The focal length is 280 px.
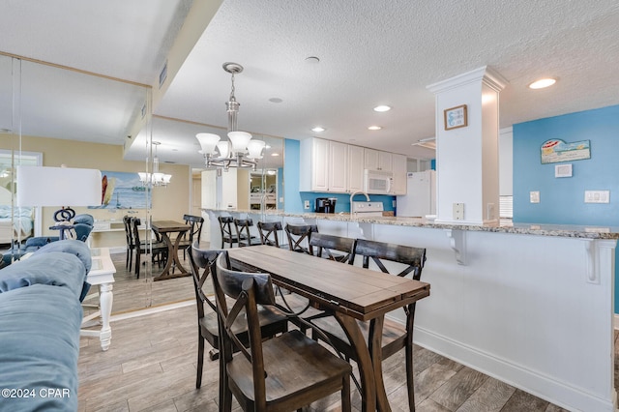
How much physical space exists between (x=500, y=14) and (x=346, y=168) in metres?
3.31

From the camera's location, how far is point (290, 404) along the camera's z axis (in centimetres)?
103

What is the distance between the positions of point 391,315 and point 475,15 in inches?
93.0

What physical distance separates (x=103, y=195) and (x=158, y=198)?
0.54 metres

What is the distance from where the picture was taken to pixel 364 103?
2803 millimetres

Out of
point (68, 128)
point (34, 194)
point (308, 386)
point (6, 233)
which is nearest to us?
point (308, 386)

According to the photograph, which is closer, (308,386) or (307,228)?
(308,386)

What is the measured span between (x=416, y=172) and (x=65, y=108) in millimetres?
5687

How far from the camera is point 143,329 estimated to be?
2.57 m

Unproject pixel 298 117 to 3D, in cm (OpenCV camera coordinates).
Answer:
(-13, -104, 329)

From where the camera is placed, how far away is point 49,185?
192cm

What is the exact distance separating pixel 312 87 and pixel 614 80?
2447 mm

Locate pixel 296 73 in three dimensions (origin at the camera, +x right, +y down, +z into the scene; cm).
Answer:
(-10, -104, 217)

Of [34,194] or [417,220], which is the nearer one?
[34,194]

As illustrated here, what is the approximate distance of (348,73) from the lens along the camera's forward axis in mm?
2189

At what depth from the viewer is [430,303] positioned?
2289 millimetres

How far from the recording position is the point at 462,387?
1778 millimetres

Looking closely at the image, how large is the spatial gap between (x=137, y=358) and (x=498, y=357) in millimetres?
2588

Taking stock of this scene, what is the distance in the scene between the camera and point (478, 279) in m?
2.02

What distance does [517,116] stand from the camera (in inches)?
125

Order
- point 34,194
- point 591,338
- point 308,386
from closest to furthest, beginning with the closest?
point 308,386 → point 591,338 → point 34,194

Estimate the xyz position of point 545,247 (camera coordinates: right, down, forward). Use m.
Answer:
(1.47, 0.25, 1.73)

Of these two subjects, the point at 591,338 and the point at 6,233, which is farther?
the point at 6,233
